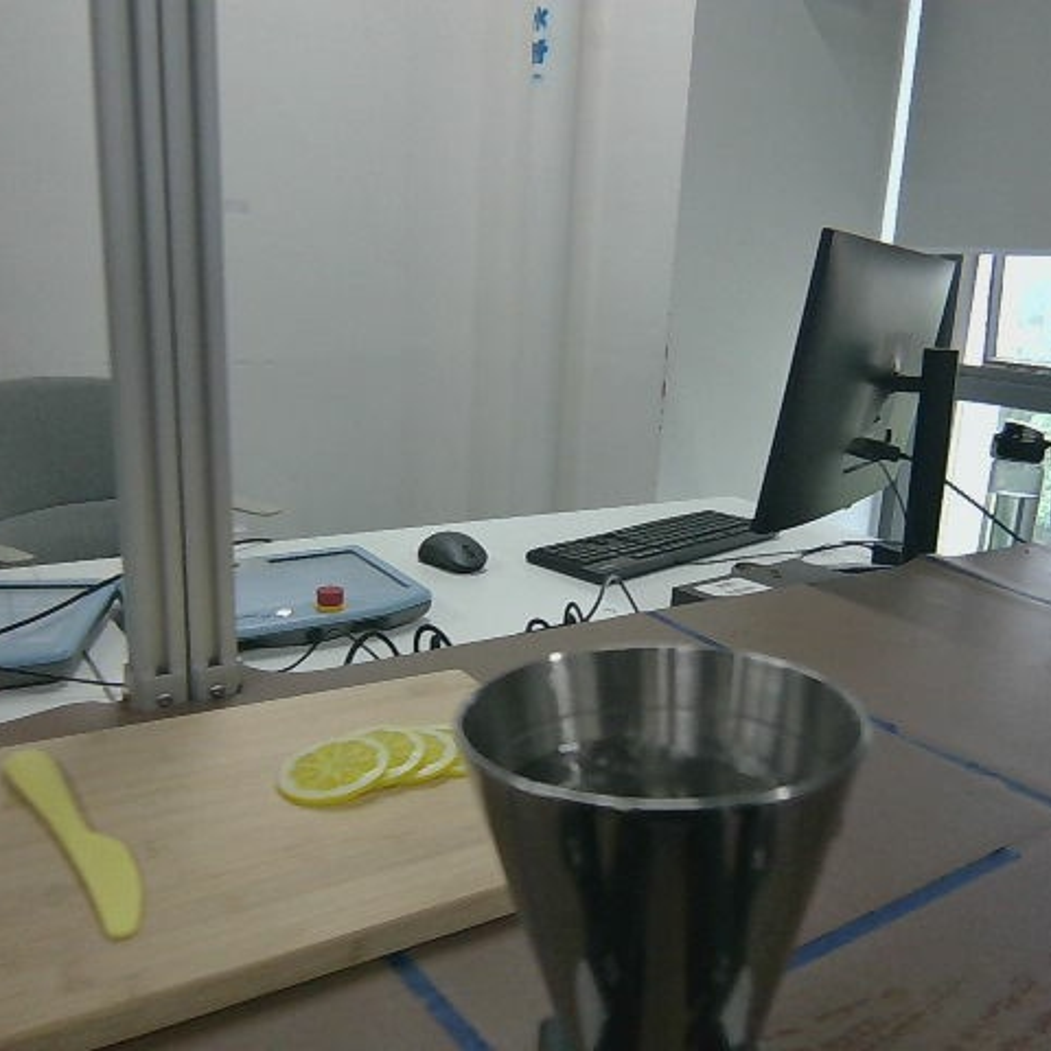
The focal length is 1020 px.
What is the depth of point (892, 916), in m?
0.487
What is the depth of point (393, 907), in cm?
44.1
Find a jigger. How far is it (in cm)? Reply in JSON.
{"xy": [666, 855], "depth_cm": 10.3}
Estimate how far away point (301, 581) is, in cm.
116.2
